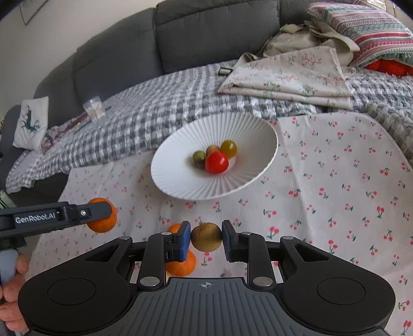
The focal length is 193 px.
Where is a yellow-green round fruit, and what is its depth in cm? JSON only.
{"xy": [228, 148], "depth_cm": 31.8}
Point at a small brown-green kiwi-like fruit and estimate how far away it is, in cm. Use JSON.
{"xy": [205, 237], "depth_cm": 12.3}
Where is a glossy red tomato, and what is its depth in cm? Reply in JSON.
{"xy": [216, 162], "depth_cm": 30.1}
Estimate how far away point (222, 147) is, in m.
0.32
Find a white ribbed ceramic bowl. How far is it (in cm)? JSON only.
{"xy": [180, 178], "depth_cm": 31.3}
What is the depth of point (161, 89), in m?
0.61
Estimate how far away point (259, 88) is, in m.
0.38
